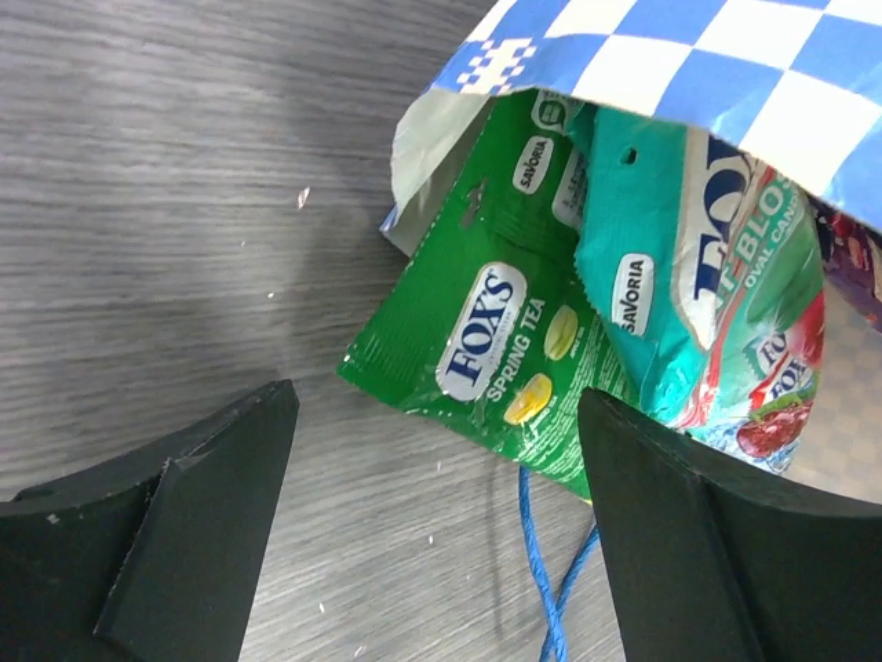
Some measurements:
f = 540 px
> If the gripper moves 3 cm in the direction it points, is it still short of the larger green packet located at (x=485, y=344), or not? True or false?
False
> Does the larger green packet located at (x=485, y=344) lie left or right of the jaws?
right
